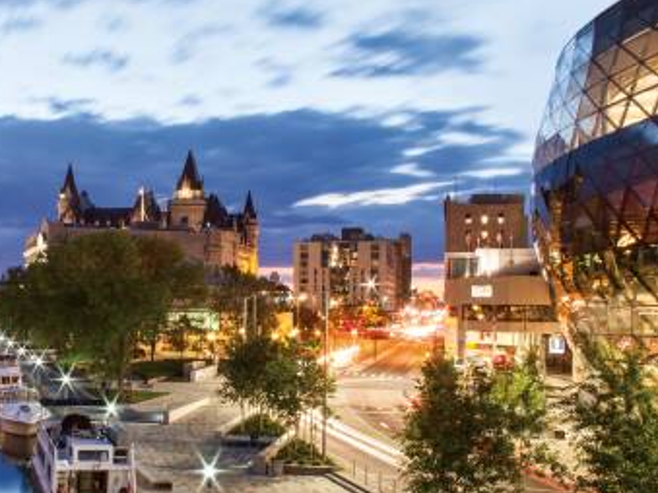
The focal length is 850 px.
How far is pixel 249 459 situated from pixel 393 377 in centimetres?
4091

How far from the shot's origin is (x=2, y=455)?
48.0 m

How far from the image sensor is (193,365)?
255 ft

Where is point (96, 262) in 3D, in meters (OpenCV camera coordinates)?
(-20.49, 1.45, 72.97)

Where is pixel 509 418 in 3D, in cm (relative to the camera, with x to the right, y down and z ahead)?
(508, 495, 2493)

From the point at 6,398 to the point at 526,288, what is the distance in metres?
45.2

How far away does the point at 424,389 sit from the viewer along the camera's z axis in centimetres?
2695

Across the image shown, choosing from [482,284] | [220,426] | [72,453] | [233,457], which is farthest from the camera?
[482,284]

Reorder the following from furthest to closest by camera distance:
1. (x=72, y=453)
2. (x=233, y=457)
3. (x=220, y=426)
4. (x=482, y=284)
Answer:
(x=482, y=284) > (x=220, y=426) > (x=233, y=457) > (x=72, y=453)

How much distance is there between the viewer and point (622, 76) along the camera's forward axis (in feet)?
142

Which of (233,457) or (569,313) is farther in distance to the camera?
(569,313)

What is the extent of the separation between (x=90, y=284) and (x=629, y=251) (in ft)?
131

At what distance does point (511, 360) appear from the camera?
1957 inches

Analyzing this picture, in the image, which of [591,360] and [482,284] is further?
[482,284]

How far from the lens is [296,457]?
37901 millimetres

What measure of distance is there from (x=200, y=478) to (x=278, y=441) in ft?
24.6

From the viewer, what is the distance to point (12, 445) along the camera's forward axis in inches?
1972

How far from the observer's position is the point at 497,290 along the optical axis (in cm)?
7819

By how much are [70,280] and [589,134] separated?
4344 centimetres

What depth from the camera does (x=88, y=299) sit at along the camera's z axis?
212ft

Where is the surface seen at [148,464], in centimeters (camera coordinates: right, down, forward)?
(-804, 972, 3678)

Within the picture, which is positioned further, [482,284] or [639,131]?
[482,284]

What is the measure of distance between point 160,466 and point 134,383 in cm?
3669
